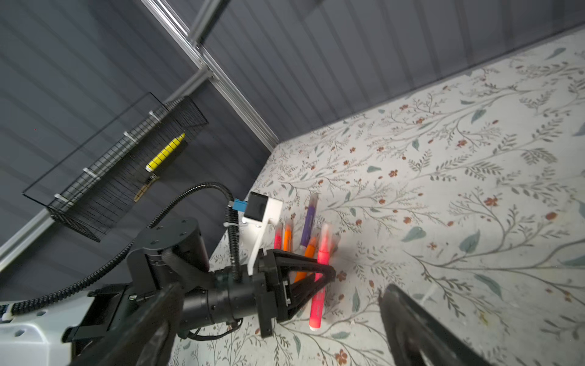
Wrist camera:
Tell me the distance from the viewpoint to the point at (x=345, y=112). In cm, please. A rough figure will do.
66 centimetres
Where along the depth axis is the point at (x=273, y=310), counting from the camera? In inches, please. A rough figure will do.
9 inches
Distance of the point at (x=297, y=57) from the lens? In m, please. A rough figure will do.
0.60 metres
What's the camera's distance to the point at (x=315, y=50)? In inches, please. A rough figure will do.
22 inches
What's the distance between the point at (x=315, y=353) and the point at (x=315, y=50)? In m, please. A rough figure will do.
0.62 metres
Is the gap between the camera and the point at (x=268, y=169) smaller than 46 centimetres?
Nope
